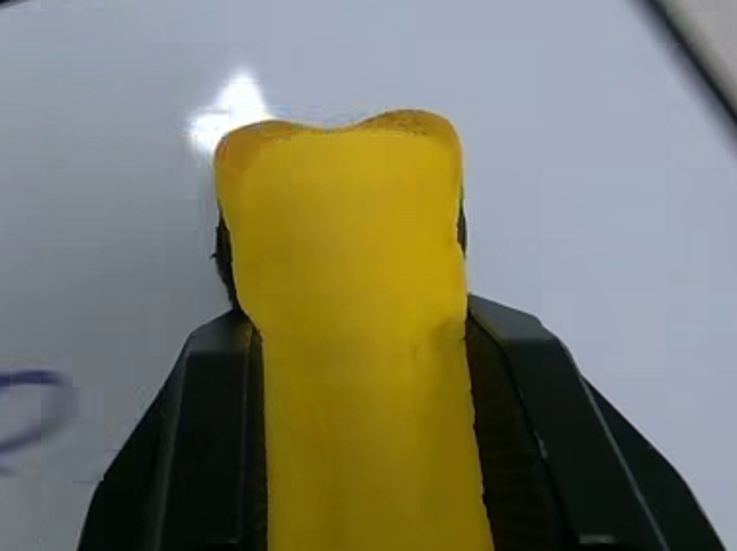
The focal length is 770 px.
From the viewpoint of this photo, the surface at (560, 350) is 3 inches away.
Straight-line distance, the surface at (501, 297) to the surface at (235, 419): 2 inches.
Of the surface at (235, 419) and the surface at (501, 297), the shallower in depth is the surface at (235, 419).
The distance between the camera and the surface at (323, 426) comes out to 3 inches.
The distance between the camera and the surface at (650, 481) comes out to 3 inches.
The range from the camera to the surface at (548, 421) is 3 inches.
